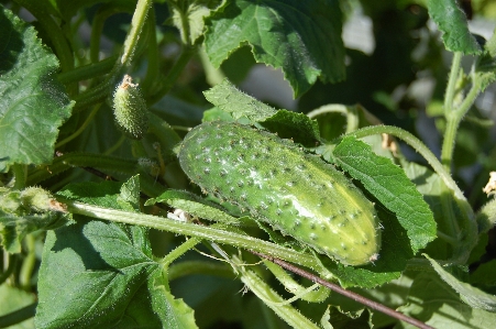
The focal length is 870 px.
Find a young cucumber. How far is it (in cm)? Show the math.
Position in the image: (283, 189)
Opposite edges: (188, 134), (379, 244)
Size in the image = sqrt((379 - 188)**2 + (244 - 134)**2) = 220 px
Actual size ~ 9.9 cm
Depth = focal length * actual size / size in the image = 870 * 9.9 / 220 = 39.1 cm
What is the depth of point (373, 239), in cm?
37.2
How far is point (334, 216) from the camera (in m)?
0.373
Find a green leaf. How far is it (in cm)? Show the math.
Position in the image: (388, 188)
Opposite edges: (342, 140), (434, 238)
Size in the image = sqrt((434 - 342)**2 + (238 - 140)**2) = 134 px
Actual size ~ 6.2 cm
Depth = focal length * actual size / size in the image = 870 * 6.2 / 134 = 40.3 cm
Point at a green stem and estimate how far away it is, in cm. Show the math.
Position in the image: (193, 232)
Opposite edges: (61, 199), (313, 259)
Size in the image = sqrt((313 - 61)**2 + (259 - 199)**2) = 259 px
Actual size ~ 11.9 cm
Depth = focal length * actual size / size in the image = 870 * 11.9 / 259 = 40.0 cm
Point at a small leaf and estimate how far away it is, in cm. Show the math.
Position in the image: (261, 114)
Opposite edges: (204, 92), (319, 136)
Size in the image = sqrt((319 - 204)**2 + (136 - 92)**2) = 123 px
Actual size ~ 6.0 cm
Depth = focal length * actual size / size in the image = 870 * 6.0 / 123 = 42.4 cm
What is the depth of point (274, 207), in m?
0.385
